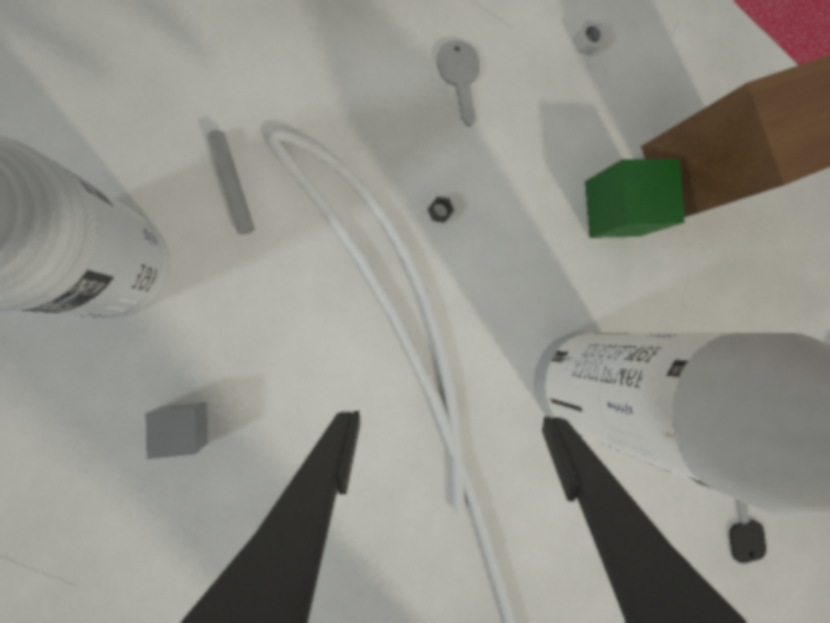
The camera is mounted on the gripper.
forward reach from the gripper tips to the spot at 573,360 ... 10 centimeters
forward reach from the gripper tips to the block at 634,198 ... 15 centimeters
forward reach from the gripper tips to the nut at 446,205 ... 16 centimeters
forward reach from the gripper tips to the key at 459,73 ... 19 centimeters
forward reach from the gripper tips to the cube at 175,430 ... 6 centimeters
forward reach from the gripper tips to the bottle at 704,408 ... 2 centimeters
